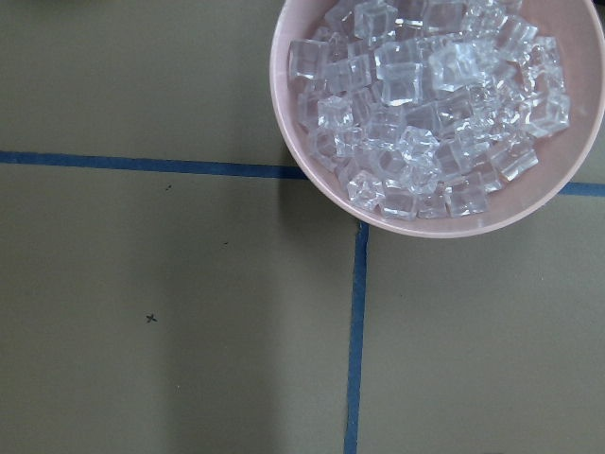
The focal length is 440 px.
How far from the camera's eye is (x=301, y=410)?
35.3 centimetres

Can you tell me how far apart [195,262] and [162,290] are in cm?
3.6

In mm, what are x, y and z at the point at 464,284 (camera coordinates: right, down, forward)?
(130, 47, 353)

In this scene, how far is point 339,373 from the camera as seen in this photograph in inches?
13.91

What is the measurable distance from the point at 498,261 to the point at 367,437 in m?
0.177

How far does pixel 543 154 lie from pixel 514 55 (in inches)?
2.75

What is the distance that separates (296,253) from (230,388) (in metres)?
0.122

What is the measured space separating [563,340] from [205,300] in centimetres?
29.1

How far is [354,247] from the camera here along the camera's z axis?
1.169 ft

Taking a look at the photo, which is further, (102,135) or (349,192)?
(102,135)

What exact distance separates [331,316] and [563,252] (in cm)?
19.5

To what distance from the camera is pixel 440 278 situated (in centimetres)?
35.4

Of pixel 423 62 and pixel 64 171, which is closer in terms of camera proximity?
pixel 423 62

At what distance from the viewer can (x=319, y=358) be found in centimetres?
35.4

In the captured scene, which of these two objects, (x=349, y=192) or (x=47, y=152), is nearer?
(x=349, y=192)

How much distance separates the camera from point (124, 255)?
36.1 centimetres

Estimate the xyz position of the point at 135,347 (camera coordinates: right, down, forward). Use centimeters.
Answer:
(-13.8, 10.0, 35.9)

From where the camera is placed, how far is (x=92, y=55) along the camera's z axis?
14.45 inches

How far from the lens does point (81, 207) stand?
363mm

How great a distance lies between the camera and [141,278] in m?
0.360

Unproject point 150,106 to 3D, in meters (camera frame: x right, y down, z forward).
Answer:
(-0.127, -0.099, 0.364)
